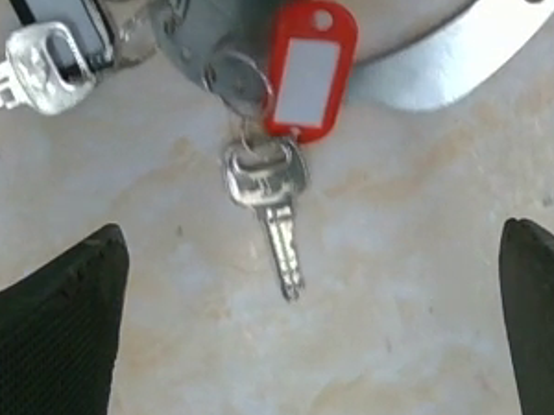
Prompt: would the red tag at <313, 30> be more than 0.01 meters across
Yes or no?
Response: yes

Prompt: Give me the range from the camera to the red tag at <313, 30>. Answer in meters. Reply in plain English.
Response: In camera coordinates, the red tag at <313, 30> has a depth of 0.216 meters.

